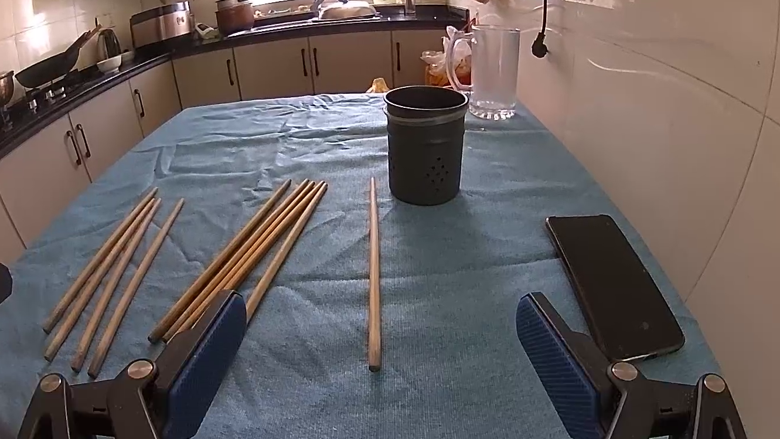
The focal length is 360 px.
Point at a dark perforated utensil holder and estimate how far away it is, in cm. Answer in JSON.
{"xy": [424, 117], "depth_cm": 30.7}
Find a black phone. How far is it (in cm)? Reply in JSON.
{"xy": [629, 319], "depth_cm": 20.2}
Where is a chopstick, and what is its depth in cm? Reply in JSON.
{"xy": [115, 237], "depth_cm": 30.9}
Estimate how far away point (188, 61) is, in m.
1.506
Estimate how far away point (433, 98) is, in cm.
36.6
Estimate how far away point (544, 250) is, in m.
0.288
